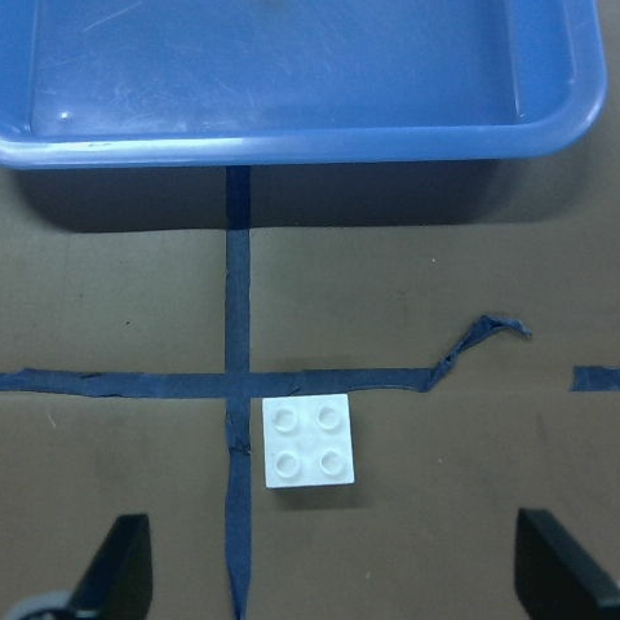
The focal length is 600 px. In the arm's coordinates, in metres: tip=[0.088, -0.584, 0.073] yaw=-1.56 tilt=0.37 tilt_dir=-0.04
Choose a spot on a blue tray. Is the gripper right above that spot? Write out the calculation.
Blue tray: at (57, 83)
Where the gripper would land: (314, 509)
Gap right in the image ~ -0.111 m
Gap up in the image ~ 0.186 m
Image right, in the arm's axes = (cos(yaw), sin(yaw)) = (cos(-1.56), sin(-1.56)) = (0.011, -1.000)
Image up, in the arm's axes = (-sin(yaw), cos(yaw)) = (1.000, 0.011)
Move = gap right * image right + gap up * image up = -0.111 * (0.011, -1.000) + 0.186 * (1.000, 0.011) = (0.185, 0.113) m
New position = tip + move = (0.088, -0.584) + (0.185, 0.113) = (0.273, -0.471) m
Length of the move = sqrt(0.185**2 + 0.113**2) = 0.217 m
Lined up (within 0.02 m)? 0.217 >= 0.02, so no
